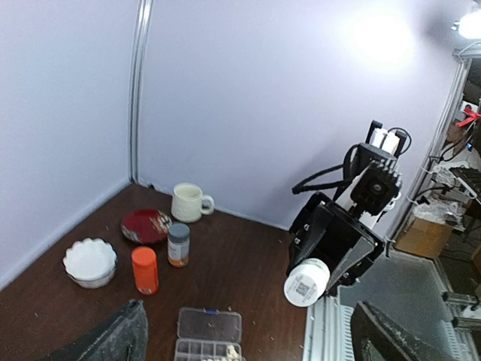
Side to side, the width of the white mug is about 131 mm.
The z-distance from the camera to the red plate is 713 mm.
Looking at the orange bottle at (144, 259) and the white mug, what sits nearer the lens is the orange bottle.
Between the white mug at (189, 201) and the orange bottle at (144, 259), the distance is 290 mm.
